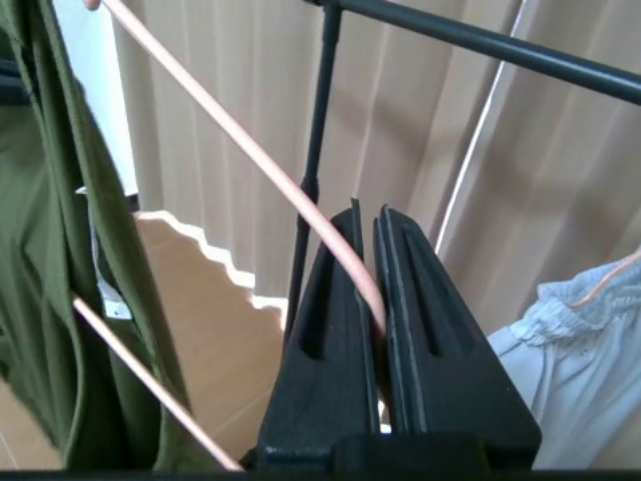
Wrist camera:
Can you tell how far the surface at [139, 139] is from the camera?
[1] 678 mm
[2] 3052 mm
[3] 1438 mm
[3]
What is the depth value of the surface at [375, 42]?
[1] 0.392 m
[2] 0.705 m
[2]
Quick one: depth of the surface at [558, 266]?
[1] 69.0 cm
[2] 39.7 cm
[1]
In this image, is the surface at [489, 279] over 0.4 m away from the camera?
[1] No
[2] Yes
[2]
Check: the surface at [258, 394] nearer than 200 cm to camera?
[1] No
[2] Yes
[2]
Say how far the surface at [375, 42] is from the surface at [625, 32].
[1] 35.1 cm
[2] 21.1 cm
[1]
